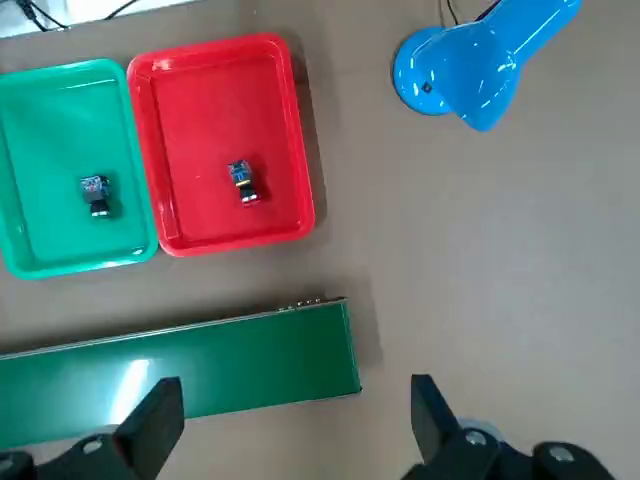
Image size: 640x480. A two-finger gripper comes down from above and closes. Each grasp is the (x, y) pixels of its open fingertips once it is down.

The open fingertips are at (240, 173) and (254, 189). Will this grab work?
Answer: No

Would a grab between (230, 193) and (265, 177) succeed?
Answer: Yes

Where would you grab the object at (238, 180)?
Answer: [[232, 188], [259, 178]]

